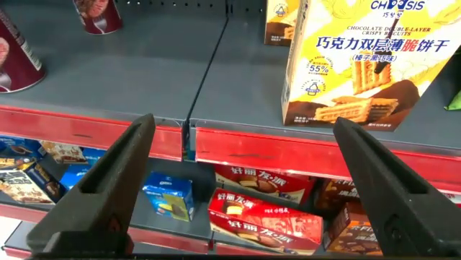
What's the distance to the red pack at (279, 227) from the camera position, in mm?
494mm
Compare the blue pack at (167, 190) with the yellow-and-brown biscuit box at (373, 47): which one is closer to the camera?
The yellow-and-brown biscuit box
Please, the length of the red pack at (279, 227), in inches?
9.4in
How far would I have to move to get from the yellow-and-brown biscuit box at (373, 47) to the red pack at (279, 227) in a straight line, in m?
0.411m
